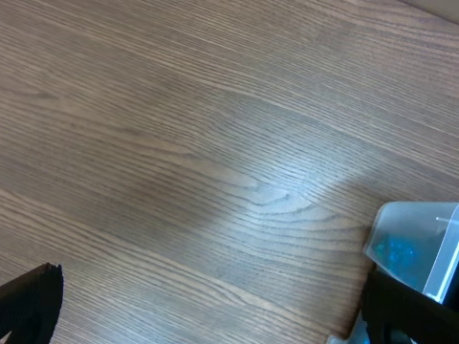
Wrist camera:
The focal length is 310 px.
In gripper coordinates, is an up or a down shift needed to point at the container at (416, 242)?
Down.
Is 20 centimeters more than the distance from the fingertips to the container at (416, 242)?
No.
